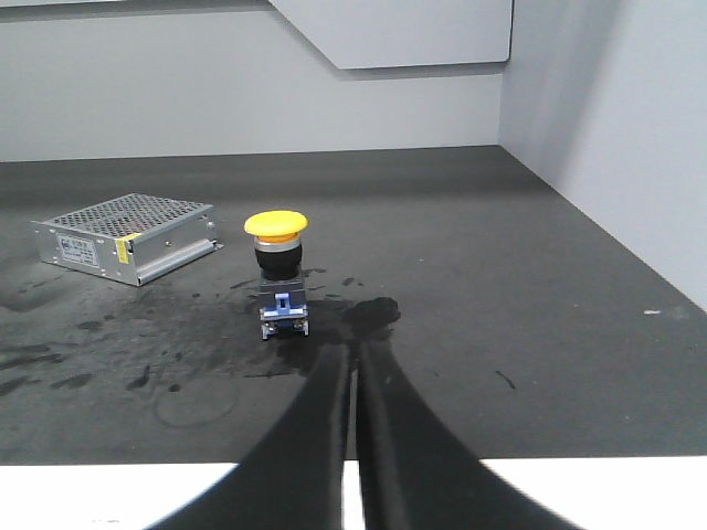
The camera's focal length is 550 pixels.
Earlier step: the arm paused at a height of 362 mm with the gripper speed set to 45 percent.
- What's the camera depth reading for point (634, 218)?
- About 0.459 m
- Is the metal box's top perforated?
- Yes, its top is covered in small holes.
- the depth at the grey wall at (619, 145)?
- About 0.484 m
- Estimate the distance that separates the grey wall at (619, 145) and point (162, 171).
- About 0.623 m
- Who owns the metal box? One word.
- Unknown
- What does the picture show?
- A perforated metal box and a yellow-topped button-like part sit on a dark, marked surface with pale walls around it and a dark gripper in the foreground.
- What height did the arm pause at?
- 362 mm
